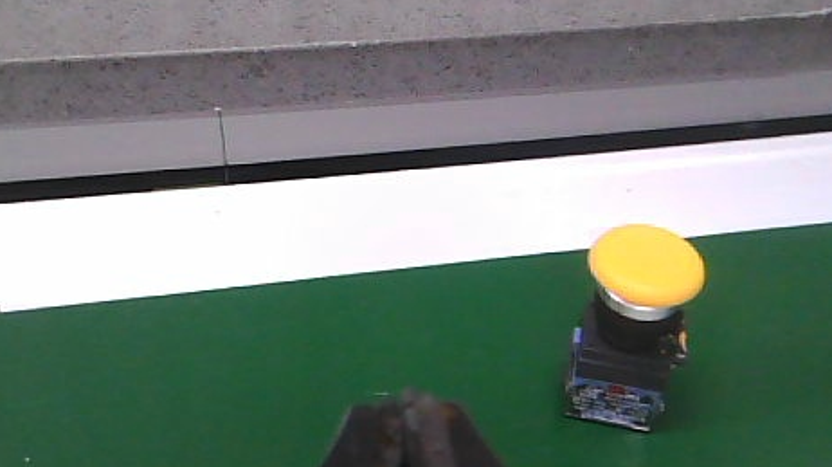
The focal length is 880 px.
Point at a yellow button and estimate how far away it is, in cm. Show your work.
Position in the image: (651, 267)
Endpoints: (589, 266), (703, 266)
Apparent size = 703 - 589 = 114 px
Physical size ≈ 3.7 cm
Depth = focal length * physical size / apparent size = 880 * 3.7 / 114 = 28.6 cm
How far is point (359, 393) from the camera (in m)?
0.350
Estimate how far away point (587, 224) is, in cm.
53.9
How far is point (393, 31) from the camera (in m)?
0.515
